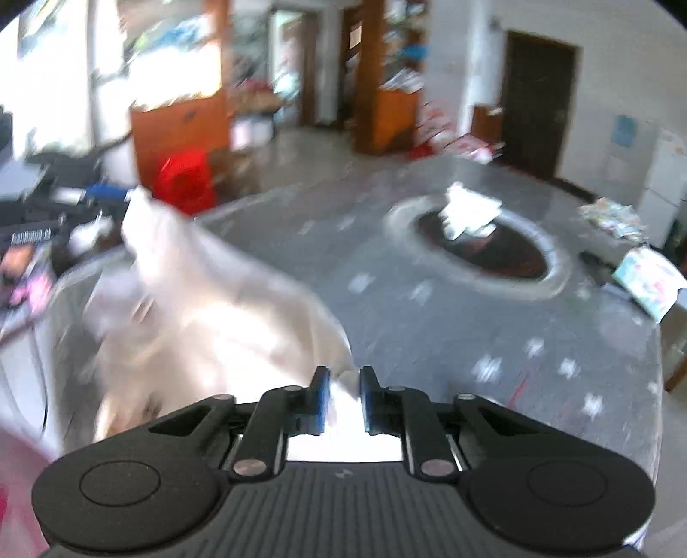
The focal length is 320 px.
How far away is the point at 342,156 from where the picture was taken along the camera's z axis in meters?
3.25

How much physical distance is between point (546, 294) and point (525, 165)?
4289 millimetres

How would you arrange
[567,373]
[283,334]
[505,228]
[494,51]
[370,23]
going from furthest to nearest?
1. [494,51]
2. [370,23]
3. [505,228]
4. [567,373]
5. [283,334]

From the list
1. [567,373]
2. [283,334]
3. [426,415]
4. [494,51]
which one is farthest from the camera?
[494,51]

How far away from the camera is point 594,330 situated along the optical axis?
31.5 cm

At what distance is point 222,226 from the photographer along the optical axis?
461 mm

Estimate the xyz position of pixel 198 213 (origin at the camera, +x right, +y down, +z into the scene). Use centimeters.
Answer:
(-88.4, -51.2, 176.7)

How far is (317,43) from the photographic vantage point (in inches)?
143.39

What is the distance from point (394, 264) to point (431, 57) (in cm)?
384.7

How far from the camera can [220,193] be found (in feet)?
6.36

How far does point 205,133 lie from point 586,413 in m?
2.33

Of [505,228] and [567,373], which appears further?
[505,228]

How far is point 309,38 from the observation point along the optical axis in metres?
3.60

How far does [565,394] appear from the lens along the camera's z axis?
0.24 metres

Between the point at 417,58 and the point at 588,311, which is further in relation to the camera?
the point at 417,58

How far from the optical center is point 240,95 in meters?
3.21

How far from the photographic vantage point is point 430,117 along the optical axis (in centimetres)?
329.2

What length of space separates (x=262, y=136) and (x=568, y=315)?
4.14 m

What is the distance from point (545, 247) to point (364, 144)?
3.22 meters

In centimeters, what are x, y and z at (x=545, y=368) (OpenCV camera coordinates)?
(20.3, 7.2, 27.0)

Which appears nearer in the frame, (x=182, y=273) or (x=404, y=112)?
(x=182, y=273)

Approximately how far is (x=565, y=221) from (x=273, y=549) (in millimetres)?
798

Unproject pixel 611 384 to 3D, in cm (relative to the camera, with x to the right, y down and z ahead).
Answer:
(29.4, 9.6, 24.8)
